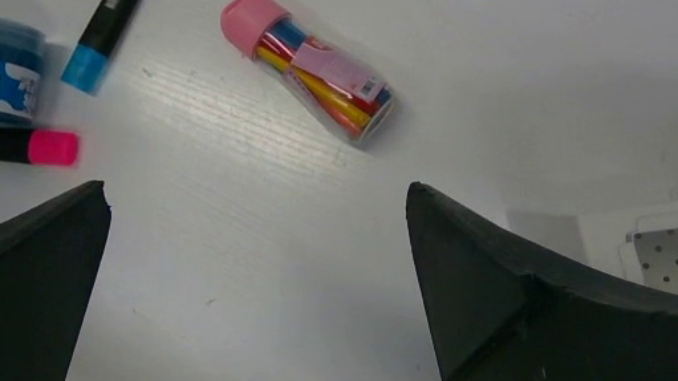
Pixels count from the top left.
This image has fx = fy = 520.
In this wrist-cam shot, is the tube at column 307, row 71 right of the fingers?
Yes.
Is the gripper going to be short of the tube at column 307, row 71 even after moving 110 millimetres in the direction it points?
Yes.
